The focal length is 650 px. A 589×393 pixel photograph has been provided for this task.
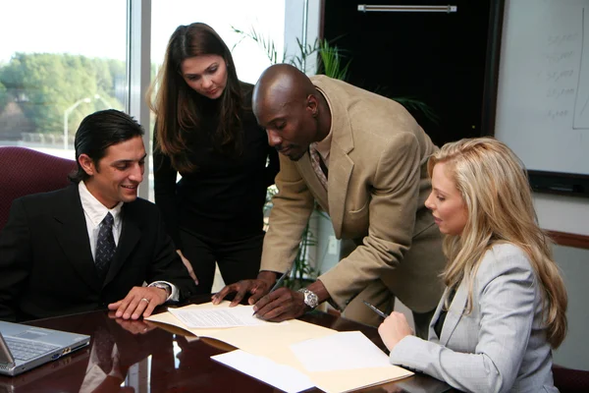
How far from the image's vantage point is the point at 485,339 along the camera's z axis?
131 cm

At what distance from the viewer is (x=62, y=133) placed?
296cm

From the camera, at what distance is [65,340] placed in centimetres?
143

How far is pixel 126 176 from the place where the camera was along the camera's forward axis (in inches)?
79.8

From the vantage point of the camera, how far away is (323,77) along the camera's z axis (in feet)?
6.97

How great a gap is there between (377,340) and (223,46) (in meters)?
1.21

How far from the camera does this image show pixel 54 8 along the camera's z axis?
112 inches

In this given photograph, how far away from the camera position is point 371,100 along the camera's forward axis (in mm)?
2031

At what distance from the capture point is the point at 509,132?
11.1ft

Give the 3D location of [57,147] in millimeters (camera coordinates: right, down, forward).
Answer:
(-1078, -221, 2955)

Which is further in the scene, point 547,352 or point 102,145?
point 102,145

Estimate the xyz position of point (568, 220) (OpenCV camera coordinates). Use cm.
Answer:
(136, 12, 323)

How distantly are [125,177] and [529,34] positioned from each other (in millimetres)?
2259

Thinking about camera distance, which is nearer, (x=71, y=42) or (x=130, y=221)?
(x=130, y=221)

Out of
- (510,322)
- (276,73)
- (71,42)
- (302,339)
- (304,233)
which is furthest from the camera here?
(304,233)

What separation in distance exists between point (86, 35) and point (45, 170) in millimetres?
1056

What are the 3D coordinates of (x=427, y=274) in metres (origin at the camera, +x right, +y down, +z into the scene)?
(0.44, 0.26, 2.14)

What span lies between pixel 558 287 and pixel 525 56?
2180 millimetres

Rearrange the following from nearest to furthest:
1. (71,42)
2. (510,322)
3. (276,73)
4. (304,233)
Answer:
(510,322)
(276,73)
(71,42)
(304,233)

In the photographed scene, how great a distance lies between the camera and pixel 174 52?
2268 millimetres

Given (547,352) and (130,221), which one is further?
(130,221)

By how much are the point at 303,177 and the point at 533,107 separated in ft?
5.57

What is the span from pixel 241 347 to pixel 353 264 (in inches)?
20.9
